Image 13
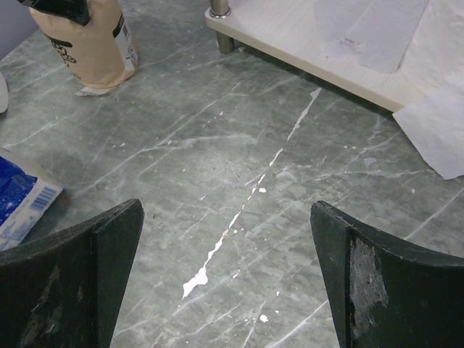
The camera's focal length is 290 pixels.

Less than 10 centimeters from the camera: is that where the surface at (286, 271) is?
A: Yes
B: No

B

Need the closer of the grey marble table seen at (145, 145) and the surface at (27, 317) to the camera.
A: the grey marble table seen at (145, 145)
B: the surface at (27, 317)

B

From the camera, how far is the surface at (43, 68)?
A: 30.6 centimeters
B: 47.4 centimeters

B

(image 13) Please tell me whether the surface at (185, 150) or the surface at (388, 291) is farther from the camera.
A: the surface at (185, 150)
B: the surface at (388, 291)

A

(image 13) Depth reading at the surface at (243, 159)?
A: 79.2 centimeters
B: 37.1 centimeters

B

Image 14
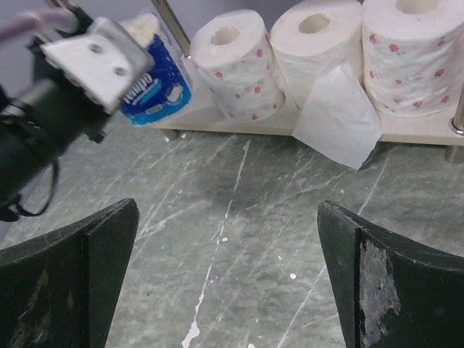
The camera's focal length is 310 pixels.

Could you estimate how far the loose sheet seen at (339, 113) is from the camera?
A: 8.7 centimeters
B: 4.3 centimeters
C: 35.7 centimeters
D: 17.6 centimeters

C

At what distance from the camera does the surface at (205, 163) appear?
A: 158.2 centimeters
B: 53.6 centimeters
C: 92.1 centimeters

B

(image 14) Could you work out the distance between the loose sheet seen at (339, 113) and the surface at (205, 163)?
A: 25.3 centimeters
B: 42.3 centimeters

A

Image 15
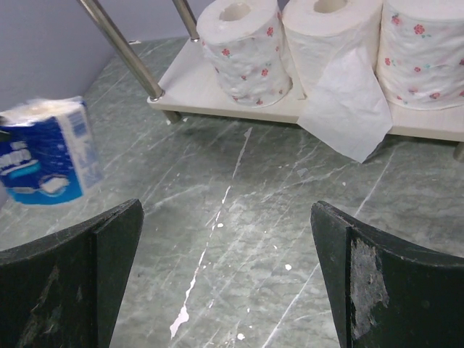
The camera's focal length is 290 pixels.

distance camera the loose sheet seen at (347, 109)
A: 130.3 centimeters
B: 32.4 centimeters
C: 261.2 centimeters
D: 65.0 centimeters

B

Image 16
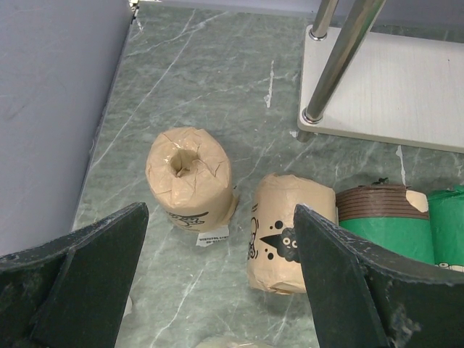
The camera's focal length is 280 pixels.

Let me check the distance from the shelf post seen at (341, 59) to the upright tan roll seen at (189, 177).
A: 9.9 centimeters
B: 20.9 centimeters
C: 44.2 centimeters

B

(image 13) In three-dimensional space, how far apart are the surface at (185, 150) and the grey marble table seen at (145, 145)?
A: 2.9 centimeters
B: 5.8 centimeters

B

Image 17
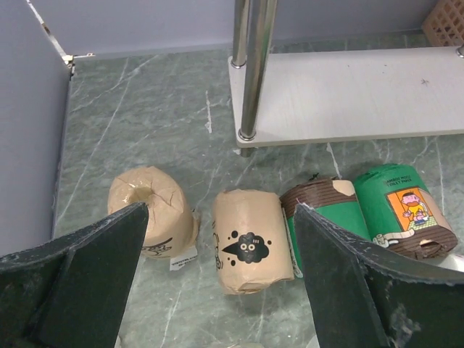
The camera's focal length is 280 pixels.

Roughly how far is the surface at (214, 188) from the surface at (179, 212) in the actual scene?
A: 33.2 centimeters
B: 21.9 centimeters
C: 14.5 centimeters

C

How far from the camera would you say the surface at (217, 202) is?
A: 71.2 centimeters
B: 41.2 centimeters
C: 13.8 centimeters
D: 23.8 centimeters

B

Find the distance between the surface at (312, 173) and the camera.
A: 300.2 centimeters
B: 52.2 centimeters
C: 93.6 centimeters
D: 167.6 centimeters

B

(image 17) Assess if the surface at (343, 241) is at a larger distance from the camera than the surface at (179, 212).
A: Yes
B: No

B

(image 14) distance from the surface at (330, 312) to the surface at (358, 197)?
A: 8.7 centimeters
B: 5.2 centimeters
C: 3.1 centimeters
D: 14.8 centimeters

D

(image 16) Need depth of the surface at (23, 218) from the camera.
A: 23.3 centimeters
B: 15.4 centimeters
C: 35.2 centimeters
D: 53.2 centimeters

C

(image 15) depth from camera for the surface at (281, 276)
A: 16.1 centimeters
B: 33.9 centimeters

B

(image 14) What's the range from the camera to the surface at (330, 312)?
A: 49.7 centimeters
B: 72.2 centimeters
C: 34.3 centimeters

C

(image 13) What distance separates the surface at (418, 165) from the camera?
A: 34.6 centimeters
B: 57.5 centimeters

A

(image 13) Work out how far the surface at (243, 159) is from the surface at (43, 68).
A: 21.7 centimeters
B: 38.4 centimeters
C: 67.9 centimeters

B

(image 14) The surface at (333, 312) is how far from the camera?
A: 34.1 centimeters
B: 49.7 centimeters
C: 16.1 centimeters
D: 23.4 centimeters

A

